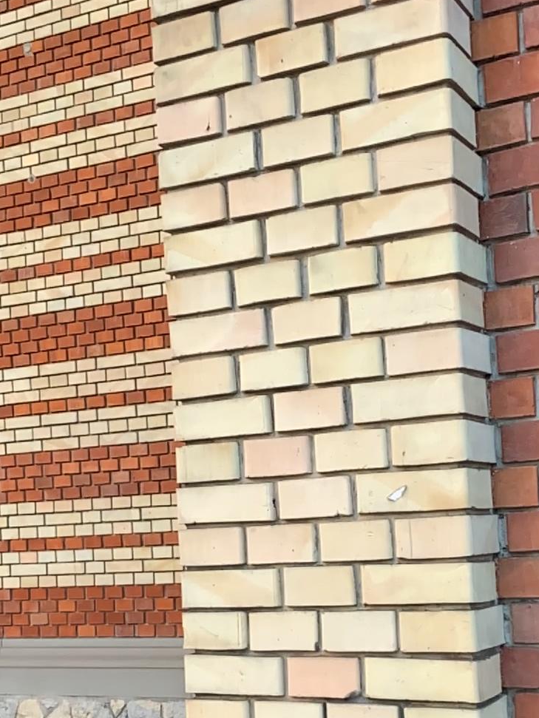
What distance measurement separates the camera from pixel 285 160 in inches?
74.2

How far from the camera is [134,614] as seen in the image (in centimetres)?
197

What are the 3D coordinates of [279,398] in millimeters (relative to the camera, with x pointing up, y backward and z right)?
(-63, -1853, 16)

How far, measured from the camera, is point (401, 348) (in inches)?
68.9

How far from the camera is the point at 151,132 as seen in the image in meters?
2.03

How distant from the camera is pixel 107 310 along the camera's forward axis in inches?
81.3

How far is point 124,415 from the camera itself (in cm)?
202

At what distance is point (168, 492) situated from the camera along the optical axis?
194 centimetres

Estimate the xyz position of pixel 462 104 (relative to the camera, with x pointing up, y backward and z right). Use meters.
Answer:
(0.39, -1.86, 0.30)

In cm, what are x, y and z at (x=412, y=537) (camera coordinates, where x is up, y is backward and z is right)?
(-26, -172, 21)

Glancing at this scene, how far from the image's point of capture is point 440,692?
1.68 meters

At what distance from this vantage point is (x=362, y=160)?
1813 mm

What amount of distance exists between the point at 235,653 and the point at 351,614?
221mm
